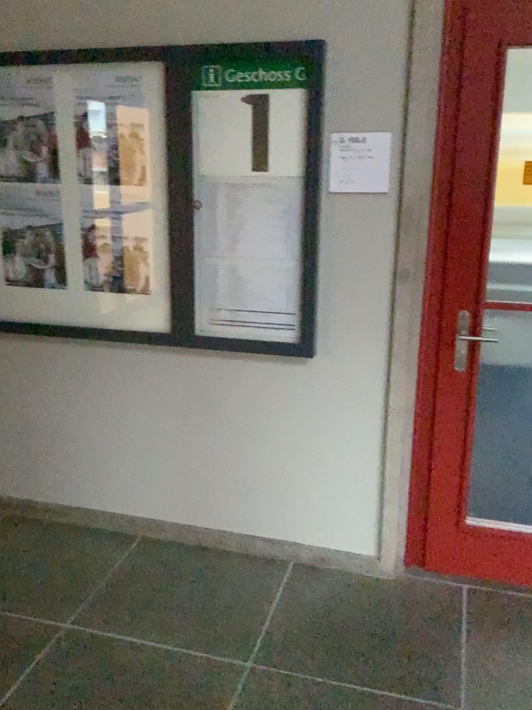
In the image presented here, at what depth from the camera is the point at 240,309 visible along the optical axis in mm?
2848

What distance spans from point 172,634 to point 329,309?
129cm

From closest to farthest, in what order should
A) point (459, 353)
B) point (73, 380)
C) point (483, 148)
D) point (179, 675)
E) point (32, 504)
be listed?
point (179, 675) → point (483, 148) → point (459, 353) → point (73, 380) → point (32, 504)

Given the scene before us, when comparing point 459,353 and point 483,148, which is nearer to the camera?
point 483,148

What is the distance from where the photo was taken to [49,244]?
2.99 metres

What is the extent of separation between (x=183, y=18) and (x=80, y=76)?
465mm

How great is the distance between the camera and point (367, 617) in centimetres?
268

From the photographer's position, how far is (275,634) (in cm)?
257

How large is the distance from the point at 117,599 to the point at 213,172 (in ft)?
5.38

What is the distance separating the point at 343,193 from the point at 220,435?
1.10 m

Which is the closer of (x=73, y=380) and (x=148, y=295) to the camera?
(x=148, y=295)

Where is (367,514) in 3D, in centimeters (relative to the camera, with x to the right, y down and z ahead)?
(40, 64, 294)

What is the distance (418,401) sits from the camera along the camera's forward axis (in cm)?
279

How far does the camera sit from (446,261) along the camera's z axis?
2645 mm

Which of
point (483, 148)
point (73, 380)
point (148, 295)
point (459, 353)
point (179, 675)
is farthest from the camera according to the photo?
point (73, 380)

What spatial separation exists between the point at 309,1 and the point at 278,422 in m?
1.56

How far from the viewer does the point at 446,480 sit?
2849 mm

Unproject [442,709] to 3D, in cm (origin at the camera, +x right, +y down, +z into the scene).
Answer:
(53, 107, 225)

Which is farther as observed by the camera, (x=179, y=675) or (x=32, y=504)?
(x=32, y=504)

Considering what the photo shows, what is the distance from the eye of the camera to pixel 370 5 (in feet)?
8.01

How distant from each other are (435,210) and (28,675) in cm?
207

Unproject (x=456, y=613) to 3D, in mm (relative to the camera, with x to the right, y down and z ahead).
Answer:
(694, 944, 2708)

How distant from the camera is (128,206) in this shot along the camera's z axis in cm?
286
